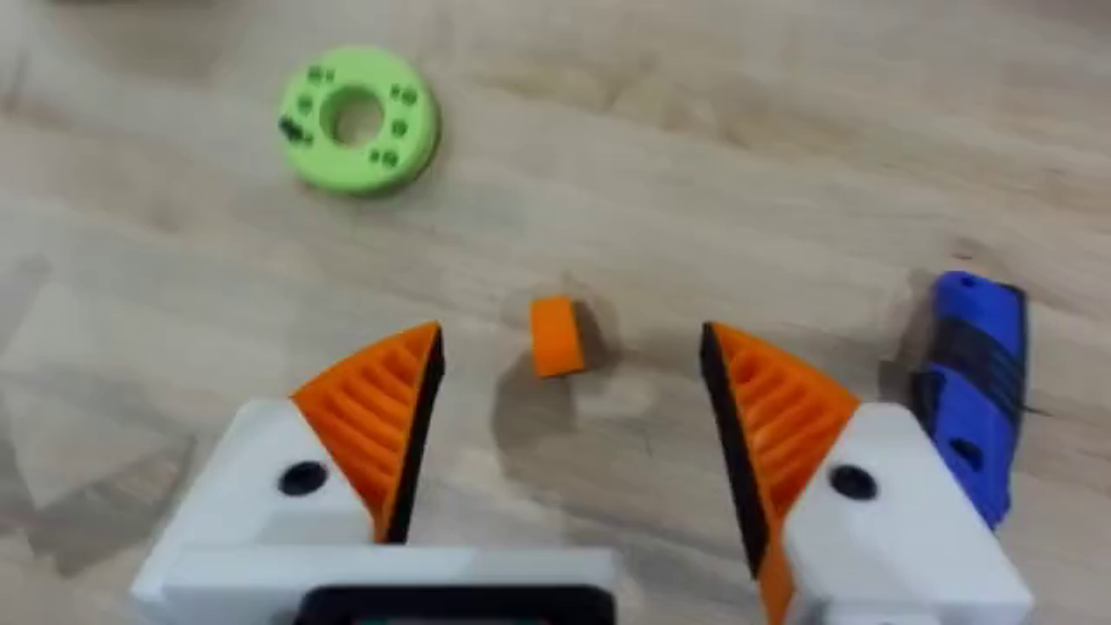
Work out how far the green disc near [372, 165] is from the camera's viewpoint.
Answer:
35.5 centimeters
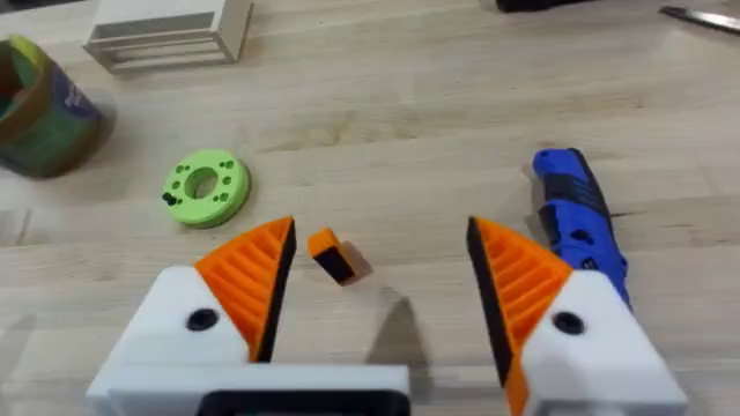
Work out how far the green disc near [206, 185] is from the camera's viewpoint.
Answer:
46.1 centimeters
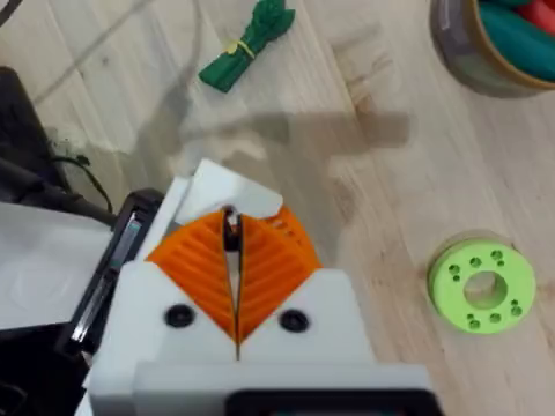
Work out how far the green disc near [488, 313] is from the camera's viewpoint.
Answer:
38.9 centimeters
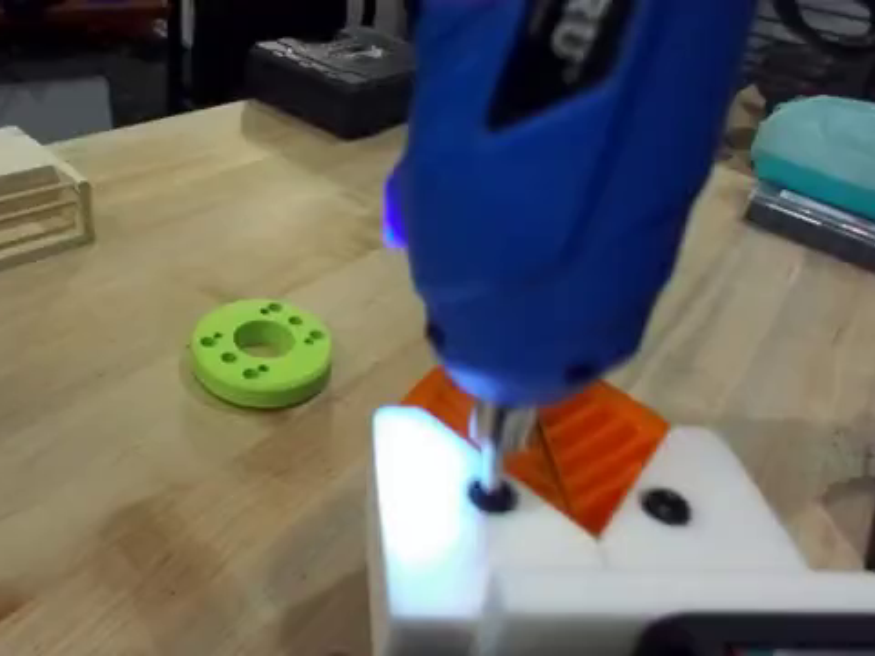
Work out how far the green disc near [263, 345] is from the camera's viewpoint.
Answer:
43.6 centimeters
